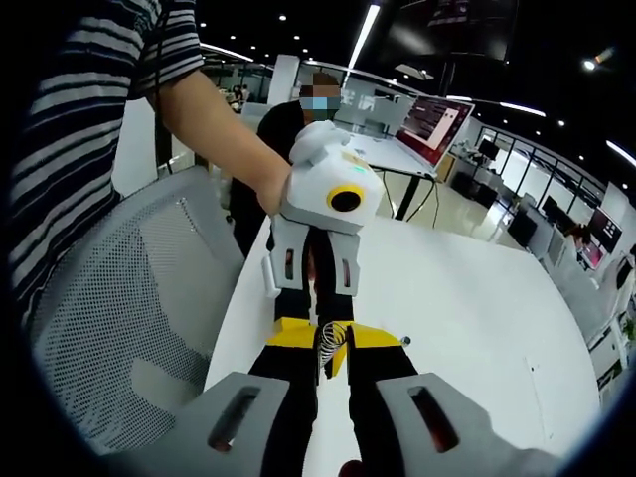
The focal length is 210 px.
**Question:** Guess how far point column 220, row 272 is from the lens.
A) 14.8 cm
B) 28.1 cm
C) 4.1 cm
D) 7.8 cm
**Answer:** B) 28.1 cm

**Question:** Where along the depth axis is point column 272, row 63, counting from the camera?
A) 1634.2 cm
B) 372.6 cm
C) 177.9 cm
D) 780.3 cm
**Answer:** B) 372.6 cm

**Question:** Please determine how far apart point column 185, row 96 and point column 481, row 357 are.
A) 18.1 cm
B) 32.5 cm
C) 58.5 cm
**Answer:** C) 58.5 cm

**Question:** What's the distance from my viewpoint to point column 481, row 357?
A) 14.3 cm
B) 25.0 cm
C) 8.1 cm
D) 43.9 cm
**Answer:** B) 25.0 cm

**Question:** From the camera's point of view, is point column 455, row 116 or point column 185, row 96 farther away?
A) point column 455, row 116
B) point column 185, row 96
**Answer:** A) point column 455, row 116

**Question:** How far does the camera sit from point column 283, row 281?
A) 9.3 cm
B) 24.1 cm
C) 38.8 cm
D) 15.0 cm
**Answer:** D) 15.0 cm

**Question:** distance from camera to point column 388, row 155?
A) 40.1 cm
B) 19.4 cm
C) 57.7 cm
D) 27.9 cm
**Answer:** C) 57.7 cm

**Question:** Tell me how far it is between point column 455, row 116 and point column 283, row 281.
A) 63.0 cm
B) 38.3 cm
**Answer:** A) 63.0 cm

